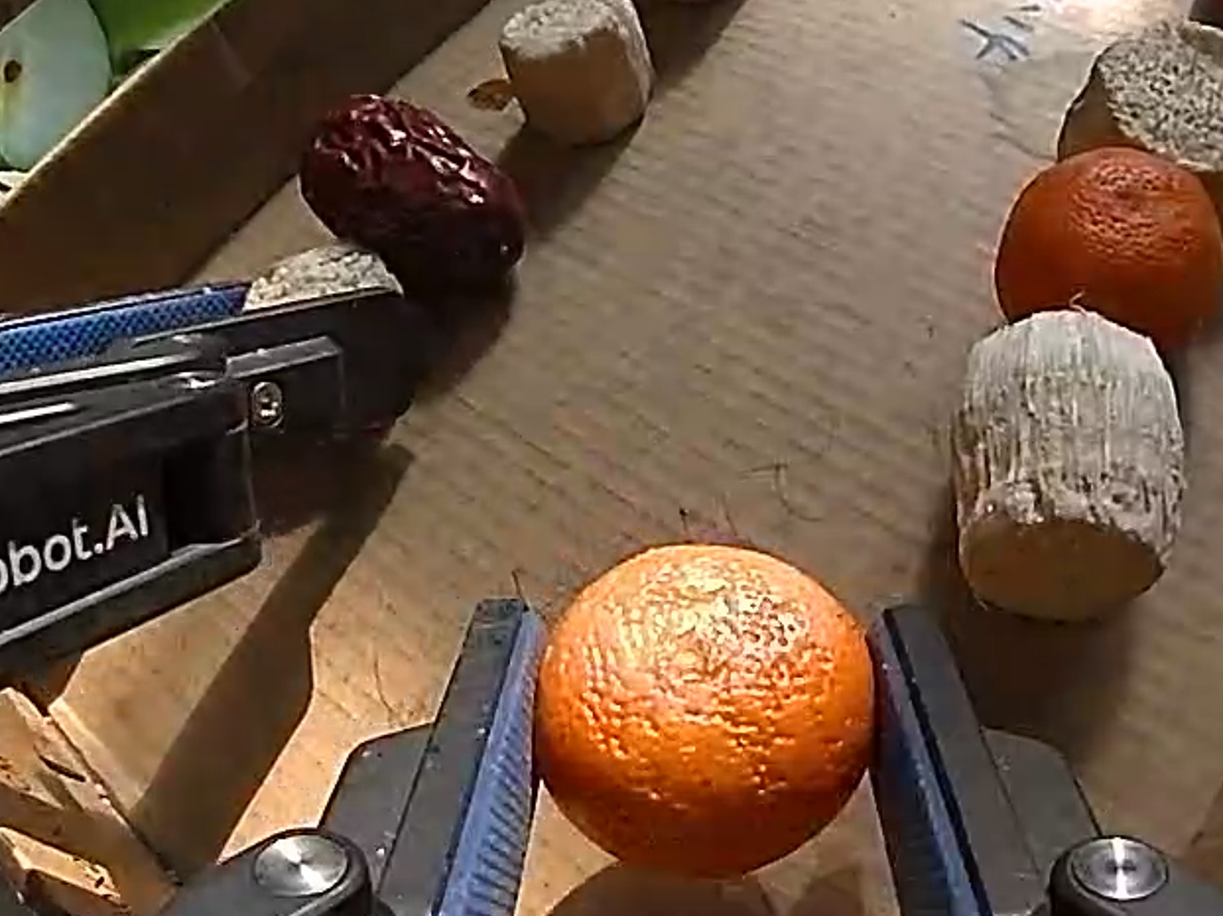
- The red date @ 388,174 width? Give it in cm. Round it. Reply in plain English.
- Edge to edge, the red date @ 388,174 spans 2 cm.
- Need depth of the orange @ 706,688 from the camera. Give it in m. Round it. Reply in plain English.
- Relative to the camera, the orange @ 706,688 sits at a depth of 0.10 m.
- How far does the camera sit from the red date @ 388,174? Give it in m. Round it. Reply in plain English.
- Looking through the camera, the red date @ 388,174 is about 0.18 m away.
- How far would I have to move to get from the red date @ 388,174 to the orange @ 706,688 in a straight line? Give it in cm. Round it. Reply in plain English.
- The distance from the red date @ 388,174 to the orange @ 706,688 is 11 cm.
